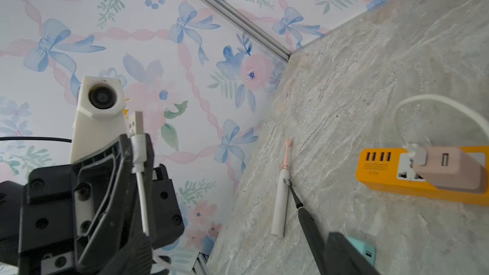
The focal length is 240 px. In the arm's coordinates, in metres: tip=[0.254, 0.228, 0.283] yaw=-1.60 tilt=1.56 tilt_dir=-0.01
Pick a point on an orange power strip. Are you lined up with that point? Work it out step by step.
Orange power strip: pixel (385, 173)
Going straight down, the gripper lands: below the image
Error right in the image ≈ 0.005 m
Error up in the image ≈ 0.186 m
Image right, in the arm's axes = (cos(yaw), sin(yaw)) = (cos(-1.60), sin(-1.60)) = (-0.029, -1.000)
Image up, in the arm's axes = (-sin(yaw), cos(yaw)) = (1.000, -0.029)
Move = error right × image right + error up × image up = 0.005 × (-0.029, -1.000) + 0.186 × (1.000, -0.029) = (0.186, -0.010) m
New position = tip + move = (0.254, 0.228) + (0.186, -0.010) = (0.440, 0.218) m
Length of the move = √(0.186² + (-0.010)²) = 0.186 m
Lined up (within 0.02 m)? 0.186 ≥ 0.02, so no
